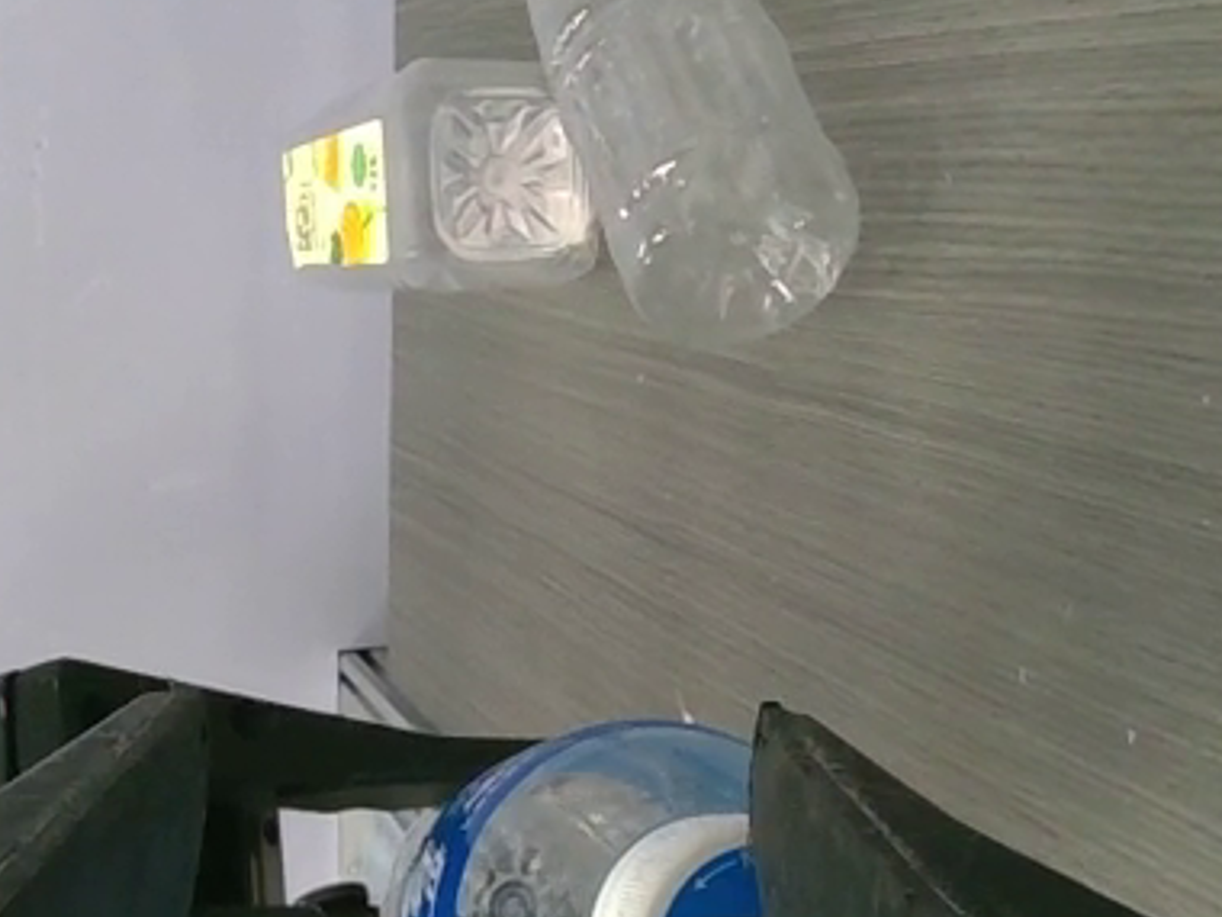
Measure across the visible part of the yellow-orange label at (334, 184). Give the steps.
Physical span ≈ 5.0 cm
Edges: (333, 137), (338, 266)
Span in pixels = sqrt((338 - 333)^2 + (266 - 137)^2) = 129 px
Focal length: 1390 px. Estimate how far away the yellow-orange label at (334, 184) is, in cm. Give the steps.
Distance = focal length * physical span / span in pixels = 1390 * 5.0 / 129 = 53.9 cm
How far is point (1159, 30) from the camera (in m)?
0.29
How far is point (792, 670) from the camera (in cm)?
43.7
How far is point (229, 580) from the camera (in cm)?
83.0
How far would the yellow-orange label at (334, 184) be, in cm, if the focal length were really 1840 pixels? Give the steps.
Distance = focal length * physical span / span in pixels = 1840 * 5.0 / 129 = 71.3 cm
